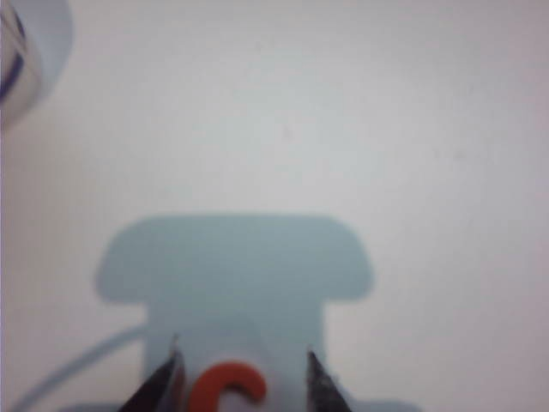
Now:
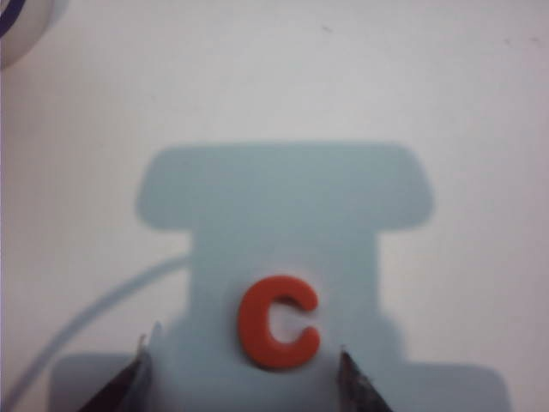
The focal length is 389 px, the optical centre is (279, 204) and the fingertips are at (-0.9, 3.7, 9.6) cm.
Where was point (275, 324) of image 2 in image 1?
out of view
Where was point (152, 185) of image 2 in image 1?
[111, 260]
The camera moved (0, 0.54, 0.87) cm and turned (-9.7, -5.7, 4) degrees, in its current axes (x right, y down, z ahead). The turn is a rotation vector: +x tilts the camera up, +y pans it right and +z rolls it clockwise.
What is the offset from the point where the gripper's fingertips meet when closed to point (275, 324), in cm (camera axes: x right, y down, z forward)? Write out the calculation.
Same point in image 1: out of view, so can't triangulate
Depth by eye ≈ 11.1 cm
Right of the camera = (x − centre x) × depth ÷ focal length = (275 − 279) × 11.1 ÷ 389 = -0.1 cm
Down from the camera = (y − centre y) × depth ÷ focal length = (324 − 204) × 11.1 ÷ 389 = 3.4 cm
From the fingertips = (right, down, depth) − fingertips = (-0.1, 3.4, 11.1) − (-0.9, 3.7, 9.6) = (0.8, -0.3, 1.5) cm
Would closing now pinch that exact spot? maybe
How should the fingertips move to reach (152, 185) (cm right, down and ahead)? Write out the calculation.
Same point in image 1: (111, 260)
Lens distortion: small
Corrected for the turn = (111, 260) rotated by (9.7, 5.7, -4) degrees = (159, 203)
Shift in y = 203 − 185 = 18 px
Pixels from centre = 203 − 204 = -1 px
Depth = (focal length × move down − pixels from centre × move ahead) ÷ shift = (389 × 0.54 − (-1) × 0.87) ÷ 18 = (210.06 − (-0.87)) ÷ 18 = 210.93 ÷ 18 = 11.7 cm
Right of the camera = (x − centre x) × depth ÷ focal length = (152 − 279) × 11.7 ÷ 389 = -3.8 cm
Down from the camera = (y − centre y) × depth ÷ focal length = (185 − 204) × 11.7 ÷ 389 = -0.6 cm
From the fingertips = (right, down, depth) − fingertips = (-3.8, -0.6, 11.7) − (-0.9, 3.7, 9.6) = (-2.9, -4.3, 2.1) cm
Would closing now pinch that exact spot? no
